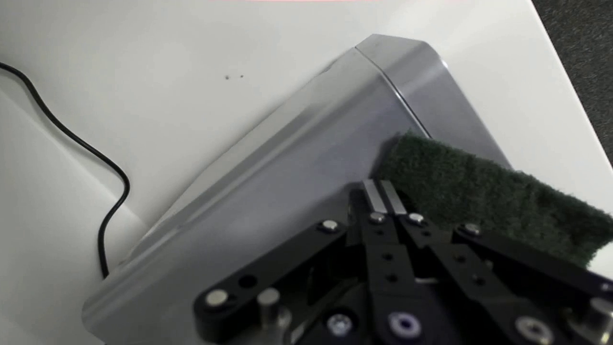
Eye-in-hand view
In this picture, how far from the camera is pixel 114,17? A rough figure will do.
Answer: 385mm
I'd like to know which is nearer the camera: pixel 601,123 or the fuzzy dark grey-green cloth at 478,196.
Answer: the fuzzy dark grey-green cloth at 478,196
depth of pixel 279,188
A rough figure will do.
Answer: 176mm
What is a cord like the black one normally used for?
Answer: Carrying power or data
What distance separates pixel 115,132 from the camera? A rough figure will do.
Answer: 444mm
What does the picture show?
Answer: A black robot gripper is at a dark green fuzzy cloth on a smooth grey, box-like object, with a white surface and a black cord nearby.
